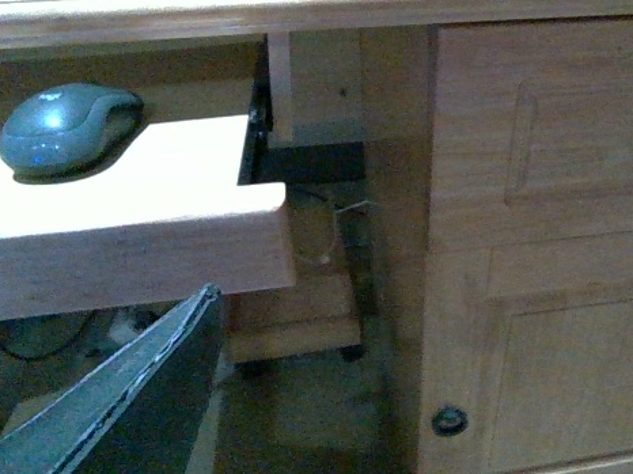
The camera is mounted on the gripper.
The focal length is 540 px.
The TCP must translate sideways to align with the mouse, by eighteen centimetres to the left.
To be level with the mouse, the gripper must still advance nineteen centimetres.
